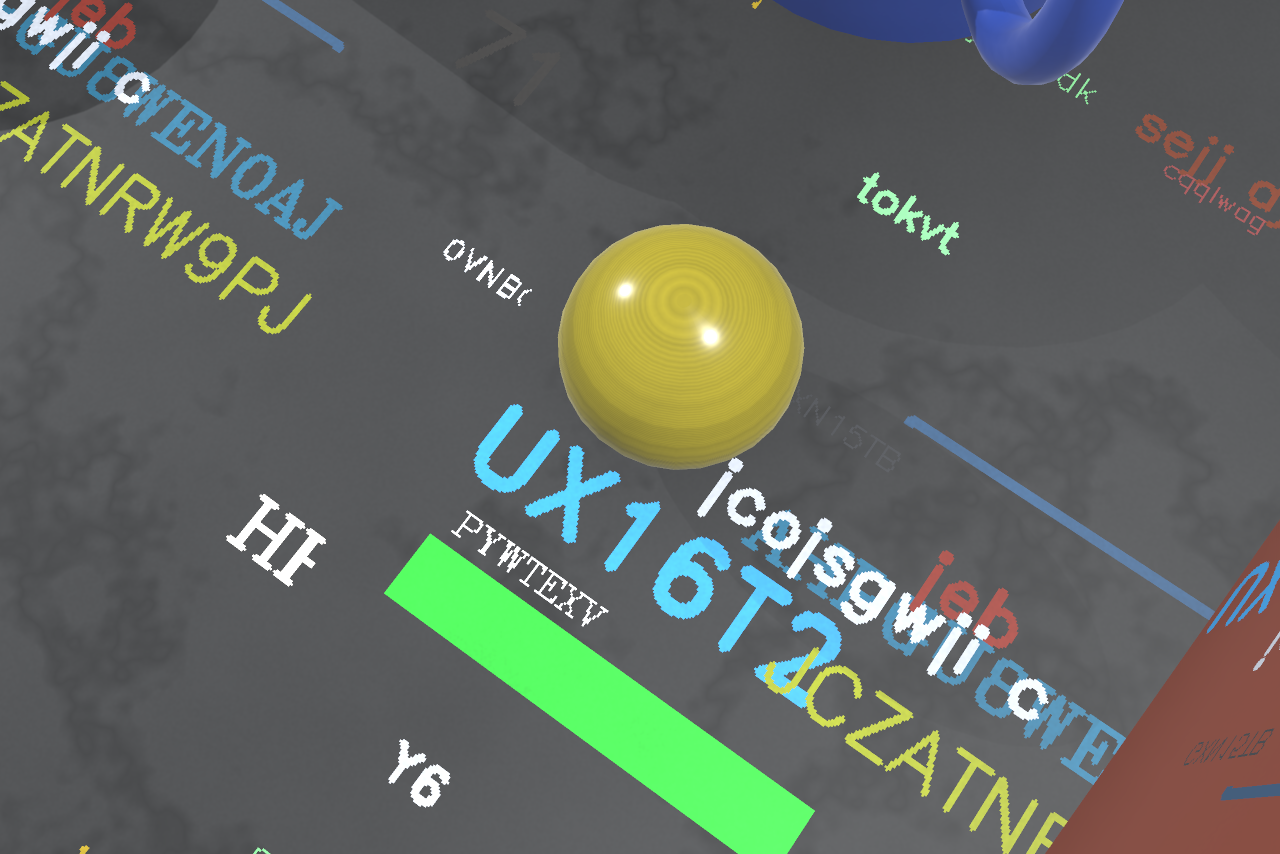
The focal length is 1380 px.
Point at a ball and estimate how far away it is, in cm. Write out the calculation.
Location: (680, 346)
Edge pixels: (558, 347), (803, 347)
Span in pixels = 803 - 558 = 245 px
Physical span ≈ 3.8 cm
Distance = focal length · physical span / span in pixels = 1380 · 3.8 / 245 = 21.4 cm
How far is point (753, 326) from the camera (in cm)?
20.7
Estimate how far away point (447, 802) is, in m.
0.22
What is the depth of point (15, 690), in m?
0.23
